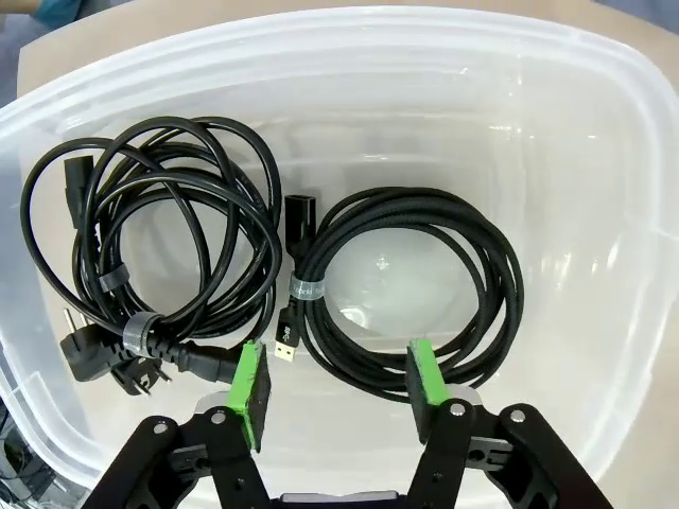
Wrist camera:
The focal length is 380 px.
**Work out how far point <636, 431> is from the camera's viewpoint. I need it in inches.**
10.5

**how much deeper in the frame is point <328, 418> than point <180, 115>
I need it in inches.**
3.7

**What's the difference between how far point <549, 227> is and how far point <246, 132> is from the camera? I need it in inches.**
2.0

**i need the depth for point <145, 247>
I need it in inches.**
9.2

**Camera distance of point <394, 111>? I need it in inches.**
7.3

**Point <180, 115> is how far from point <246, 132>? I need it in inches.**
2.0

